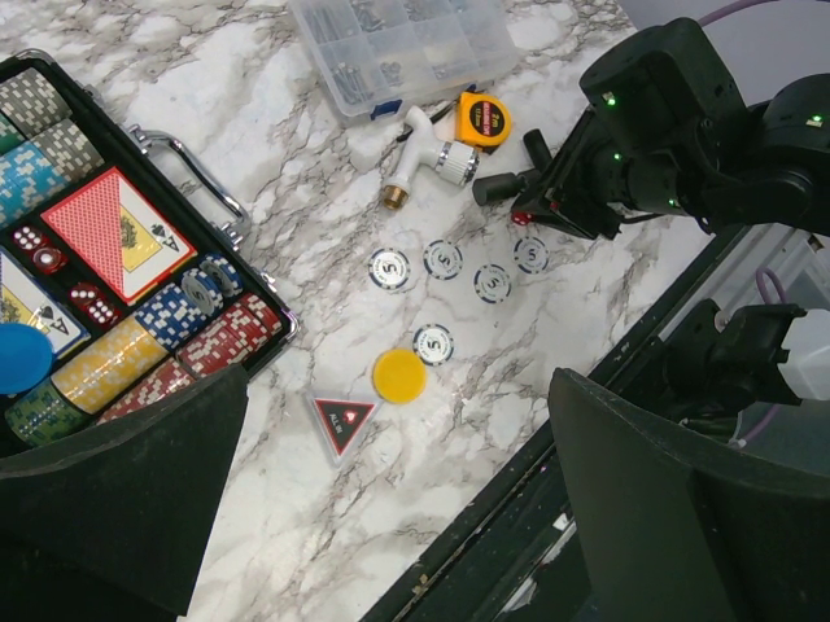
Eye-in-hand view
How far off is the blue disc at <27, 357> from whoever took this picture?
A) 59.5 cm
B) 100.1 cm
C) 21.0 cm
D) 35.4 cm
D
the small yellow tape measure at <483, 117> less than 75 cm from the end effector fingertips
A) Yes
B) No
A
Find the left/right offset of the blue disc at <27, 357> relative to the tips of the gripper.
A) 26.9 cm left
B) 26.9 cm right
A
